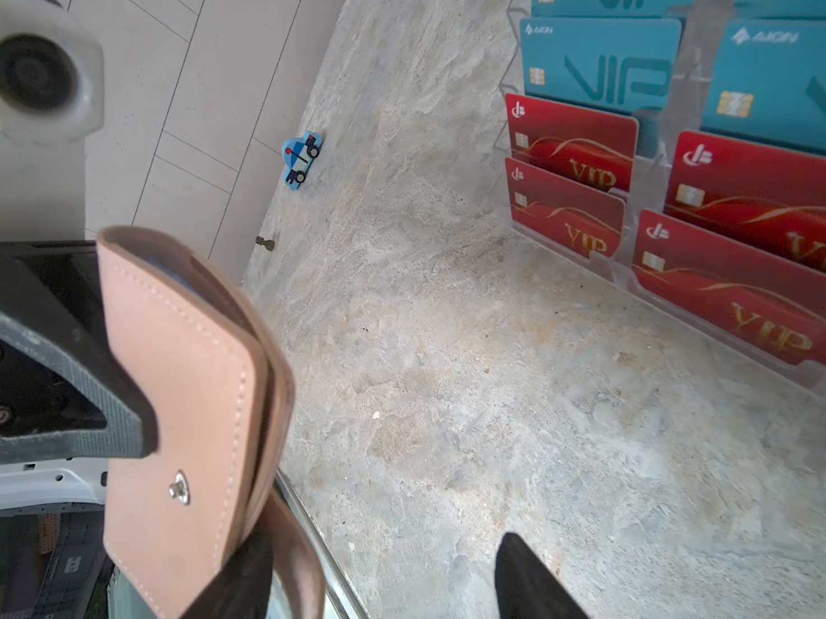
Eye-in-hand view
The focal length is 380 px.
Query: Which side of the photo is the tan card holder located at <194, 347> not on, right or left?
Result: Right
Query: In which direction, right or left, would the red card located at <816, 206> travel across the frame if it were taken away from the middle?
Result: Right
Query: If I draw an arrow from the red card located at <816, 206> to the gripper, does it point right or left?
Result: Left
